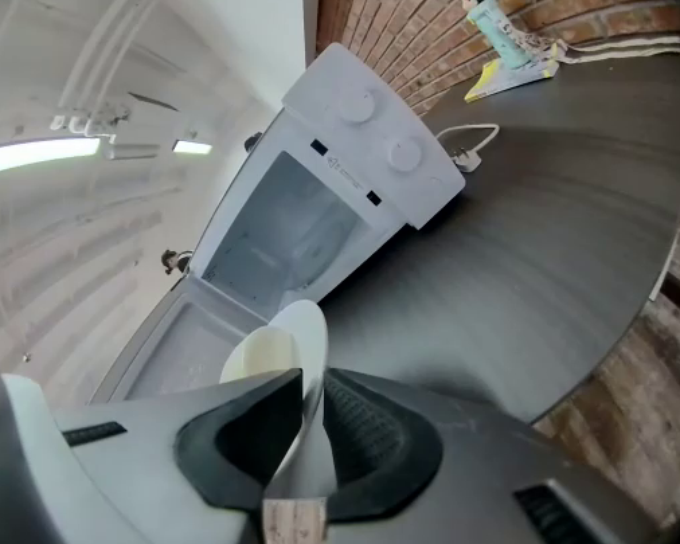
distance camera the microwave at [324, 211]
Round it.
About 22 inches from the camera.
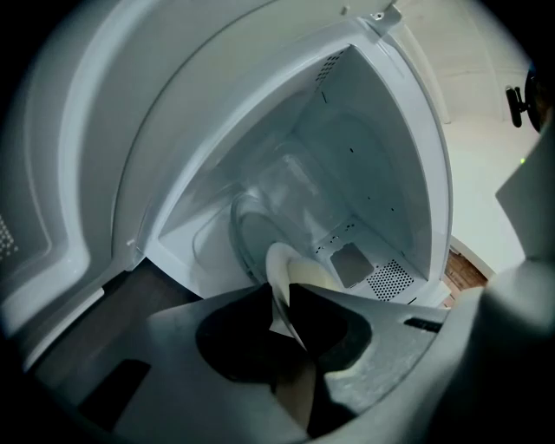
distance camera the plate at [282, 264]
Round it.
About 5 inches from the camera.
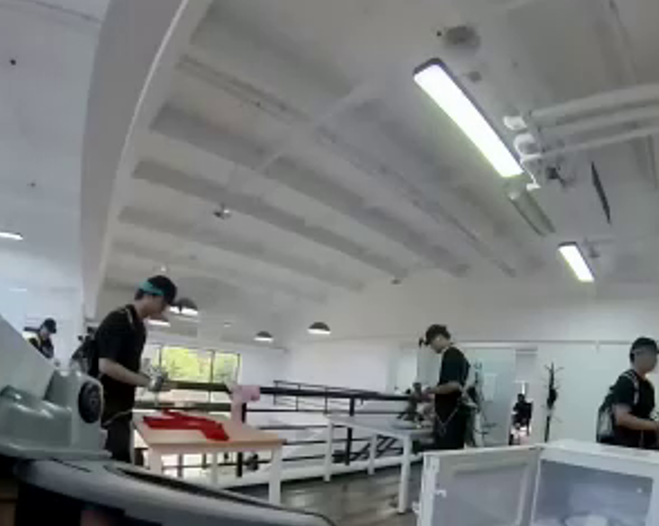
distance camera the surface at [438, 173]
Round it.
About 142 inches from the camera.
